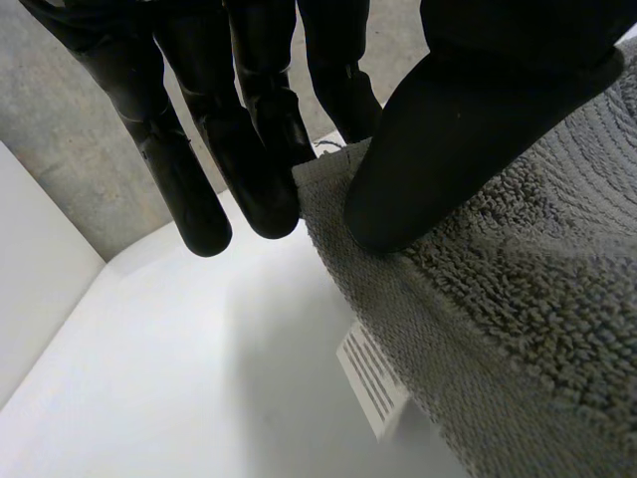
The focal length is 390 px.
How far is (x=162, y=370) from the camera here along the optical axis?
23.4 cm

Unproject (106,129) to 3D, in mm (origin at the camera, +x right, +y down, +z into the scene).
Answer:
(-275, -146, 502)

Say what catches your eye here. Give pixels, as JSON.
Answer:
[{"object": "white label", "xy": [373, 382]}]

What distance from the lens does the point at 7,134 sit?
1.580ft

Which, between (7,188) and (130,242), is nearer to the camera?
(7,188)

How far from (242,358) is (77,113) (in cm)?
44.7

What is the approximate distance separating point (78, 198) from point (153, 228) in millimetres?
103

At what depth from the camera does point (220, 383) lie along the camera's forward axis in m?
0.20

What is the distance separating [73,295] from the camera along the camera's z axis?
1.469 ft

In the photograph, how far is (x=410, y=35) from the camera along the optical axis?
53.4 cm

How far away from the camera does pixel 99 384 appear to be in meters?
0.26

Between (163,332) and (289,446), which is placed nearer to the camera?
(289,446)

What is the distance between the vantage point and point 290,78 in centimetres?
52.3

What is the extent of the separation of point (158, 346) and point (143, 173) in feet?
1.11

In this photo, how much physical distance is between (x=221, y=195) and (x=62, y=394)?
327mm

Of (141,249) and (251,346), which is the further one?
(141,249)

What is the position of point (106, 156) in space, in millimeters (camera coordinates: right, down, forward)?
(-281, -113, 513)

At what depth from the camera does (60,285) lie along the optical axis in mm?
437
